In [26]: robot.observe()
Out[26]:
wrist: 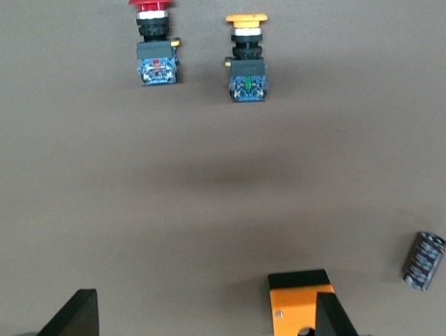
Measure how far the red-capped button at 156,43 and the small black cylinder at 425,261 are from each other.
Around 37.5 centimeters.
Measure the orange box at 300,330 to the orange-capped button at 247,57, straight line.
Around 29.2 centimeters.
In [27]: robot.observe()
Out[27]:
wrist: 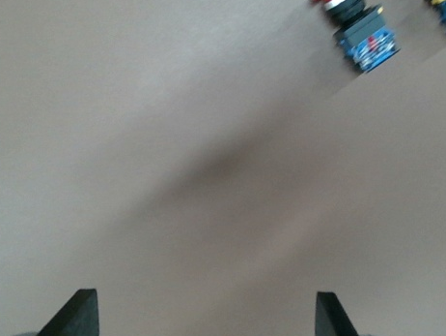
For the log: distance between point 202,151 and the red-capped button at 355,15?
Around 17.5 centimeters.
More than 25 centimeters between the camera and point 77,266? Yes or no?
Yes.
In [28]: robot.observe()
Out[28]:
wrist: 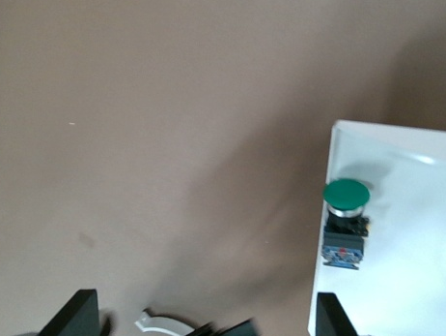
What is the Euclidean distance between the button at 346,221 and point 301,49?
Around 16.8 centimeters.
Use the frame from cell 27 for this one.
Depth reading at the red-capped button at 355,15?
Around 29.7 centimeters.
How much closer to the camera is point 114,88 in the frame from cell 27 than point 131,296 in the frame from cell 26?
13.5 centimeters.
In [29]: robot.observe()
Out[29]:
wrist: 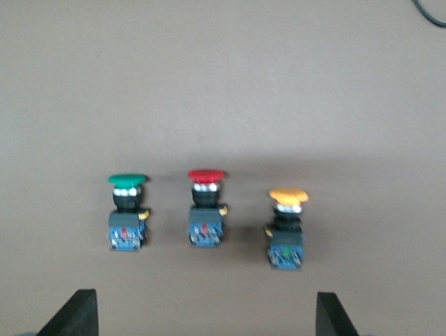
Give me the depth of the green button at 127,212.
Around 39.8 centimeters.
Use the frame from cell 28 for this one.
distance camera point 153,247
Around 56.2 centimeters.
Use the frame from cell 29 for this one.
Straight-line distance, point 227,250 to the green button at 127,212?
Around 11.5 centimeters.
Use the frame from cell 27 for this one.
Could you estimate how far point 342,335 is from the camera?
Around 11.5 centimeters.
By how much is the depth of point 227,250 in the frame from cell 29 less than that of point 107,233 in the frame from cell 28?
16.3 centimeters.
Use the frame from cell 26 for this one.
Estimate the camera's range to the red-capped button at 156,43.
Around 34.4 centimeters.
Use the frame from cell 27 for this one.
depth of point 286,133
Around 34.6 centimeters.
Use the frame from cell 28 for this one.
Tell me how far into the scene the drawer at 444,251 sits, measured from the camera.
Around 32.5 centimeters.
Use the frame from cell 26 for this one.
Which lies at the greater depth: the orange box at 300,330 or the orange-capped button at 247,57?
The orange box.
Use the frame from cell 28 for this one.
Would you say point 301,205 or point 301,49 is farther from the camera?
Point 301,205.
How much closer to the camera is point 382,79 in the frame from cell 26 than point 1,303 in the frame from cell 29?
6.9 centimeters.
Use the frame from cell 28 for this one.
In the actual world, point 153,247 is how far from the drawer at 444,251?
Around 38.6 centimeters.
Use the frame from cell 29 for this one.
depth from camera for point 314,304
Around 41.2 centimeters.
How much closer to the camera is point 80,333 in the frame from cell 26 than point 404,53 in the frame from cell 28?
19.3 centimeters.
